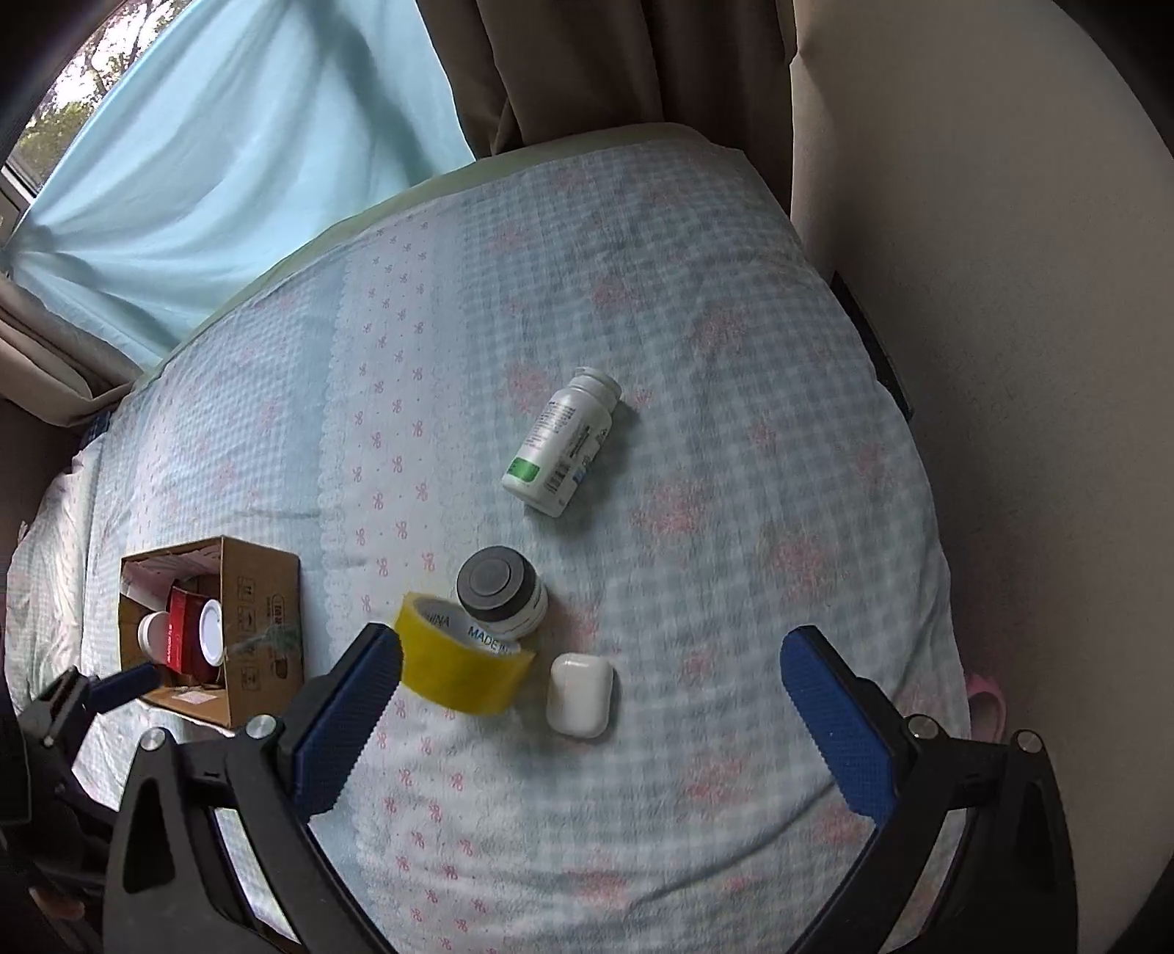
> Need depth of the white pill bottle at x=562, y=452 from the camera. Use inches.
12.0 in
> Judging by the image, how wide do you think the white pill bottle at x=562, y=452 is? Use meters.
0.049 m
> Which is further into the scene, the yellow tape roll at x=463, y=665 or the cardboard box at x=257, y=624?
The cardboard box
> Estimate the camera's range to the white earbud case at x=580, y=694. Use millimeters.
283 mm
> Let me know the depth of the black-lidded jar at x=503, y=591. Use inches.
11.0 in
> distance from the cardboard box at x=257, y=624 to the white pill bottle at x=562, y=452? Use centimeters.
31.3 cm
